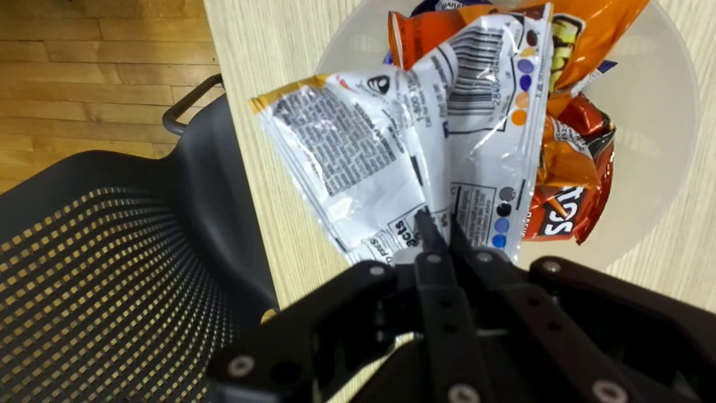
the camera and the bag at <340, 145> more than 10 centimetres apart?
yep
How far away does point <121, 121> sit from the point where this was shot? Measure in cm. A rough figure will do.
125 centimetres
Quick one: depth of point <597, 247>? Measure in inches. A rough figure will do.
10 inches
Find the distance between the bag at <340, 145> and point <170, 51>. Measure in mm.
1151 millimetres
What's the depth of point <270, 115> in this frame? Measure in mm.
151 millimetres
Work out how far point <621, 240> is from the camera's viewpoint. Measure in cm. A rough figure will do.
24 centimetres
